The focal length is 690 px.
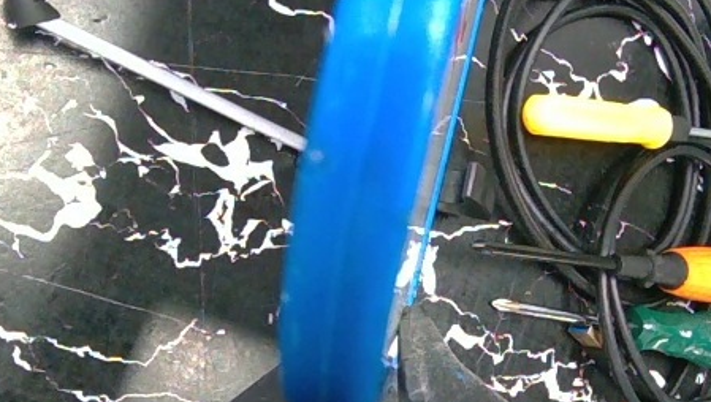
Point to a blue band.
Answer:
[395,113]

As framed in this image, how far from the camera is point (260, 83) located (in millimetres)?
239

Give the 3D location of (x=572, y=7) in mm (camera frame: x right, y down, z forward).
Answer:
(100, -89, 313)

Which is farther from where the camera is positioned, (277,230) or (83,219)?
(277,230)

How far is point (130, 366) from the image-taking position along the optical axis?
0.211 metres

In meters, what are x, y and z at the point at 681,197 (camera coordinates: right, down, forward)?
(0.166, -0.002, 0.339)

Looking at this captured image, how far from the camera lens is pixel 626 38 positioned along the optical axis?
0.334 metres

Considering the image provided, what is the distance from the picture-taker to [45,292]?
20.1cm

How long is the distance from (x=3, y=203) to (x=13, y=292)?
0.083 feet

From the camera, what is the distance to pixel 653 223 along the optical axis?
0.338 m

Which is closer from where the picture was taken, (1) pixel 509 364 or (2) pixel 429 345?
(2) pixel 429 345

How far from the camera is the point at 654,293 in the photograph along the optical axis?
1.045ft

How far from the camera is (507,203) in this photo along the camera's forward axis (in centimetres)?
28.6

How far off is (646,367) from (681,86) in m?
0.148

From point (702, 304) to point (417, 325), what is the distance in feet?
0.870

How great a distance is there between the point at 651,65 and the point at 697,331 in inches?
5.29

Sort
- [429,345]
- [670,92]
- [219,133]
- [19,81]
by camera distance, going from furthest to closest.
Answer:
[670,92] > [219,133] > [19,81] > [429,345]

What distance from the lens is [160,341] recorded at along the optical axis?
21.6cm
